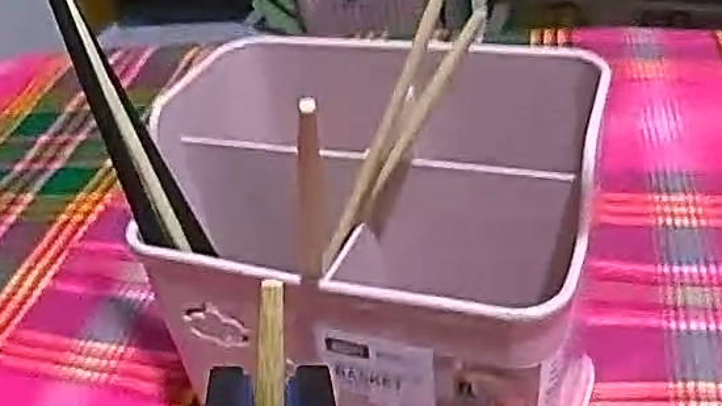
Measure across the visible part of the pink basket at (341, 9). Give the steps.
Real size ≈ 20.3 cm
Edge pixels: (298, 10), (423, 8)
Size in the image = √((423 - 298)² + (10 - 8)²) = 125 px
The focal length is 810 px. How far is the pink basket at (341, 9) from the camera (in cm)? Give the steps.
Distance = focal length · real size / size in the image = 810 · 20.3 / 125 = 131.5 cm
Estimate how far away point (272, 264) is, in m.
0.294
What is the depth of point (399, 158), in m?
0.244
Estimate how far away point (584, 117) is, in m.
0.253
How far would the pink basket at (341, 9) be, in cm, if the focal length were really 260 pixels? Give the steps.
Distance = focal length · real size / size in the image = 260 · 20.3 / 125 = 42.2 cm
